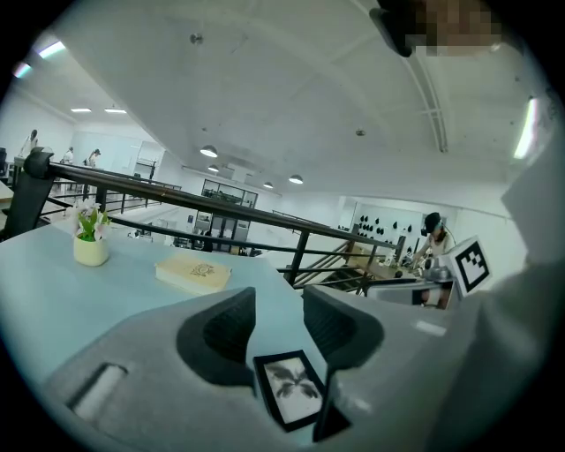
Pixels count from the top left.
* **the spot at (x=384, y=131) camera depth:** 2.3 metres
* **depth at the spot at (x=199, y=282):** 0.3 metres
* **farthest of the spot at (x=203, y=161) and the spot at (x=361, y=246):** the spot at (x=203, y=161)
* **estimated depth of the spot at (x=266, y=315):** 0.3 metres
